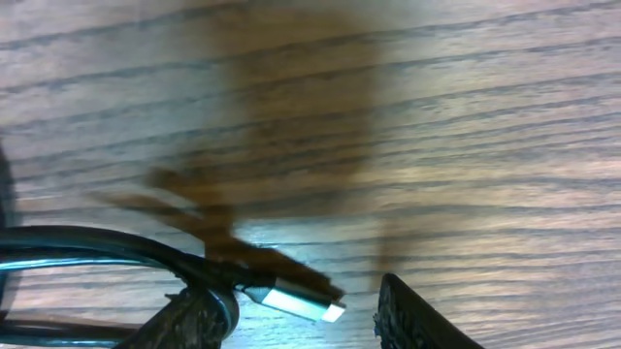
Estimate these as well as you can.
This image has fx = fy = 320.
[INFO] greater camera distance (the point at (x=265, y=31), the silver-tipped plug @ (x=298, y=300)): The silver-tipped plug @ (x=298, y=300)
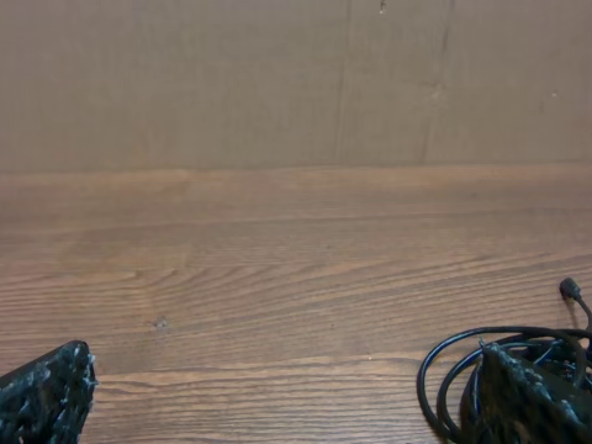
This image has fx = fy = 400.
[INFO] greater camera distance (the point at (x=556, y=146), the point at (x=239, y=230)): The point at (x=556, y=146)
